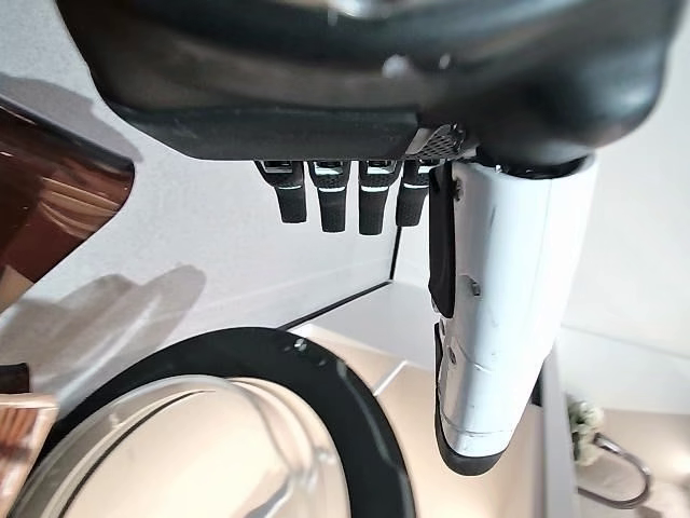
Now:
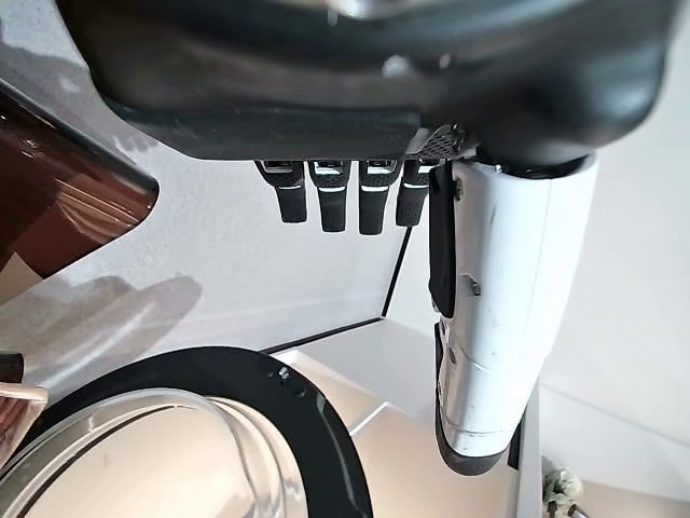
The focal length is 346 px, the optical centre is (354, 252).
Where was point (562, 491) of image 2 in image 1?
[583, 421]
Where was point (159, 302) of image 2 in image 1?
[164, 295]
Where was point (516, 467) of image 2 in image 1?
[541, 406]
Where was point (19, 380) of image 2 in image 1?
[27, 389]
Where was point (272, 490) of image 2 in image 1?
[304, 459]
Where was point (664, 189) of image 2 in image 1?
[664, 108]
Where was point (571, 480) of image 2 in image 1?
[592, 410]
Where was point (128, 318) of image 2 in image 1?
[137, 315]
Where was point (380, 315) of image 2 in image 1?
[387, 279]
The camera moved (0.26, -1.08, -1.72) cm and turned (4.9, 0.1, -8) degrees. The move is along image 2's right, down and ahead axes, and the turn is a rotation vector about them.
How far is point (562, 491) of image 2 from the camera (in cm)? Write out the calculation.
In image 1: (583, 421)
Lens distortion: small
Corrected for the turn = (583, 421) rotated by (-4.9, -0.1, 8) degrees = (565, 492)
Disparity in x = 565 − 562 = 3 px, too small to triangulate
Depth by eye ≈ 103.3 cm
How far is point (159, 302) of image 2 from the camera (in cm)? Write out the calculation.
In image 1: (164, 295)
Lens distortion: small
Corrected for the turn = (164, 295) rotated by (-4.9, -0.1, 8) degrees = (155, 298)
Disparity in x = 155 − 159 = -4 px, too small to triangulate
Depth by eye ≈ 67.6 cm
